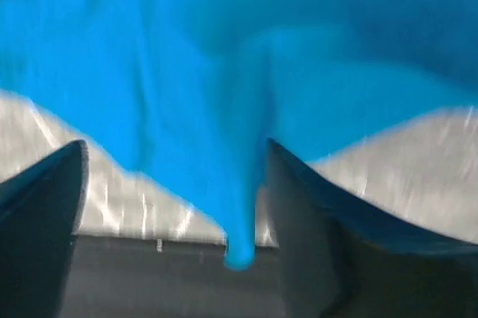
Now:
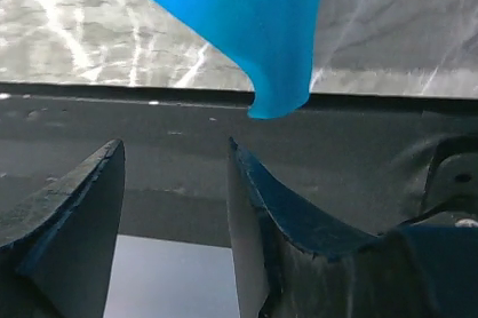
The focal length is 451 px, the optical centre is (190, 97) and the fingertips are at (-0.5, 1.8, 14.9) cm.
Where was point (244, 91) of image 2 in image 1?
[220, 244]
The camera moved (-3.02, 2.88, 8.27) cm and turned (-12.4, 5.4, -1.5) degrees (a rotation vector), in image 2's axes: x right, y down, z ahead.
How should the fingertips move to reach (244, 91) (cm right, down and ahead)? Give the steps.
Same point in image 1: (220, 244)
Lens distortion: small
Corrected for the turn = (220, 244) rotated by (12.4, -5.4, 1.5) degrees = (174, 142)
Parallax in x = 174 - 244 = -70 px
Pixels from centre = 174 - 190 = -16 px
Depth = (focal length · move right - pixels from centre · move ahead) / parallax = (451 · (-3.02) - (-16) · 8.27) / (-70) = (-1362.02 - (-132.32)) / (-70) = -1229.7 / (-70) = 17.6 cm
Right of the camera = (x - centre x) · depth / focal length = (244 - 190) · 17.6 / 451 = 2.1 cm
Down from the camera = (y - centre y) · depth / focal length = (91 - 97) · 17.6 / 451 = -0.2 cm
Offset = (right, down, depth) - fingertips = (2.1, -0.2, 17.6) - (-0.5, 1.8, 14.9) = (2.6, -2.0, 2.7) cm
Is that point where the fingertips would close? no
